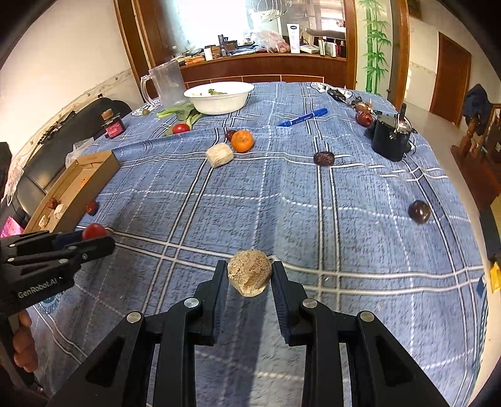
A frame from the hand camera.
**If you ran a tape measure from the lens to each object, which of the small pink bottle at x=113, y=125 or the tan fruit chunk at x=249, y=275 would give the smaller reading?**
the tan fruit chunk

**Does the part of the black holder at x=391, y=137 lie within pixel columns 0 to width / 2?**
no

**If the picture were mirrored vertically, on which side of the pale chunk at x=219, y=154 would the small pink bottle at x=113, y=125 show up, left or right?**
left

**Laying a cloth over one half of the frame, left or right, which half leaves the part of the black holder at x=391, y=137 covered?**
right

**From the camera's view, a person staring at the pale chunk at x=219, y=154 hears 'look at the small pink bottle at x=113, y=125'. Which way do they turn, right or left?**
left

